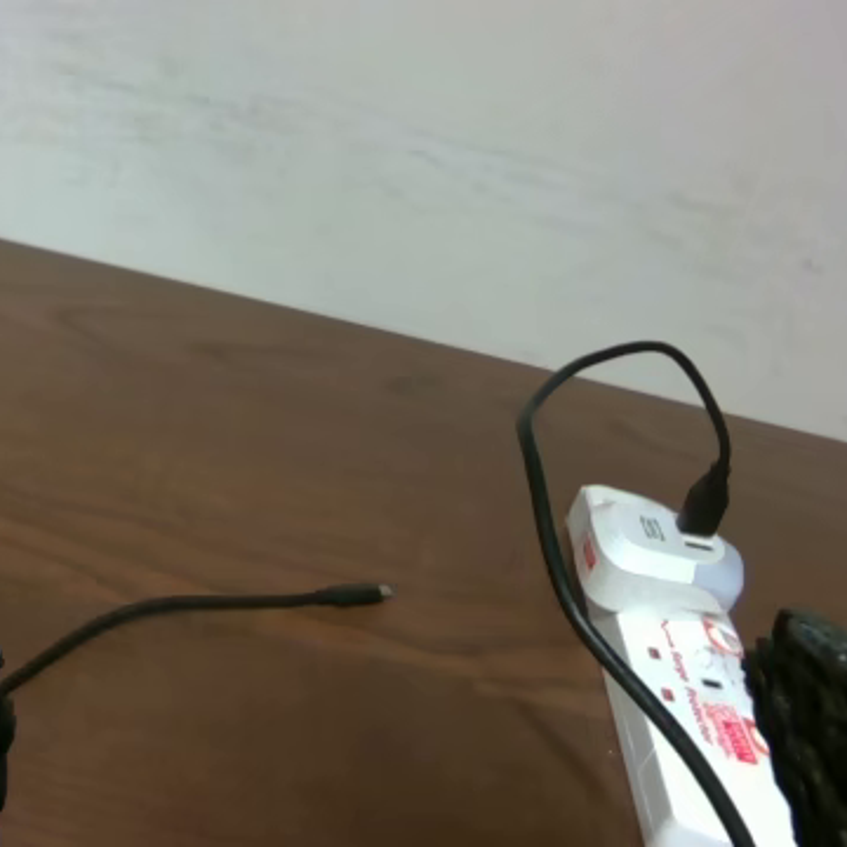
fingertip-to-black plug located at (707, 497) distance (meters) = 0.302
